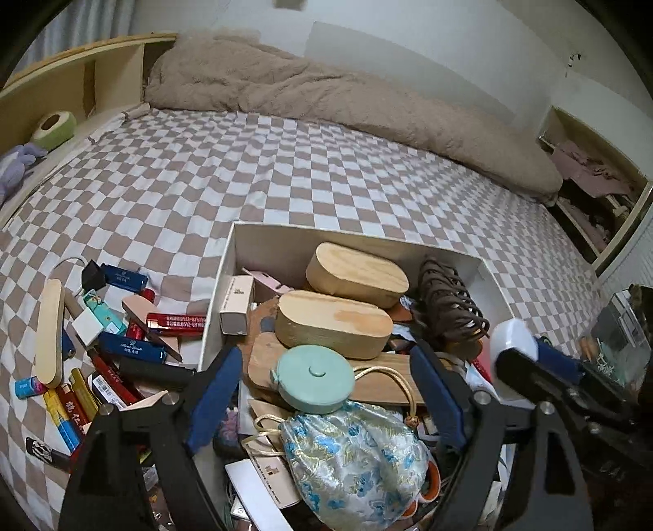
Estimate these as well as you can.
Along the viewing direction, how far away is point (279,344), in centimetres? I'd say 17.3 cm.
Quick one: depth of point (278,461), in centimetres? 12.9 cm or so.
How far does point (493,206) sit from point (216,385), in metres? It's about 0.885 m.
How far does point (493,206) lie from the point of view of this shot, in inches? The depth is 26.3 in.
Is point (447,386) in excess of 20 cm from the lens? no
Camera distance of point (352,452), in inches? The camera is 4.5 in from point (352,452).
